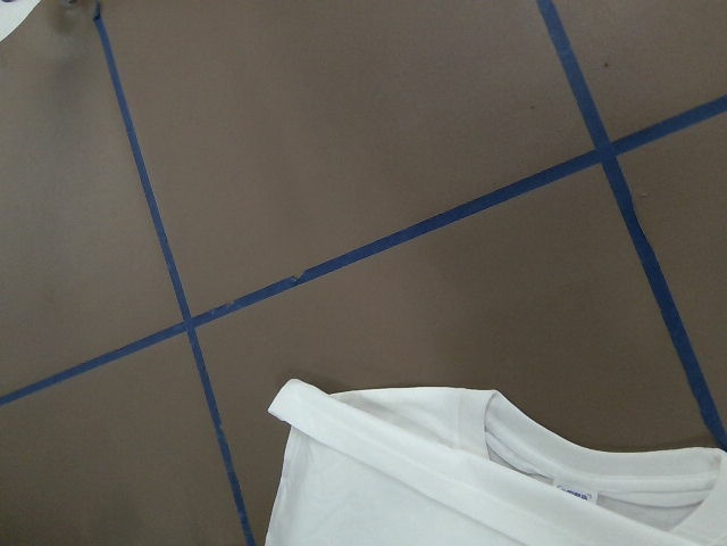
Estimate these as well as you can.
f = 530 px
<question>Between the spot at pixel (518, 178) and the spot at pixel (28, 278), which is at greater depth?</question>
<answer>The spot at pixel (28, 278).</answer>
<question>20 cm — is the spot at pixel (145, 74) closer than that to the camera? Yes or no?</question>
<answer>No.</answer>
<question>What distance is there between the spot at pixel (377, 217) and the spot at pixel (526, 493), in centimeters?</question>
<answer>Roughly 23.7 cm.</answer>
